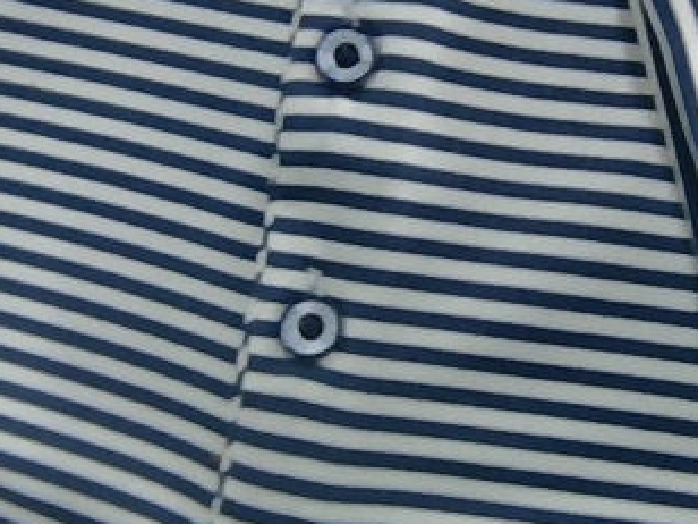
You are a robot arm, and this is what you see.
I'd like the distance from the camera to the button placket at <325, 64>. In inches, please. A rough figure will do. 8 in
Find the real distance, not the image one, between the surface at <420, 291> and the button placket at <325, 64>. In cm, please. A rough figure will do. 4 cm
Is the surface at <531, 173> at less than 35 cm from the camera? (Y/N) Y
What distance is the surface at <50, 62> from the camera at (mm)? 214 mm
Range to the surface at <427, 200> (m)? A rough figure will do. 0.19 m
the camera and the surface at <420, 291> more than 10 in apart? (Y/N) N
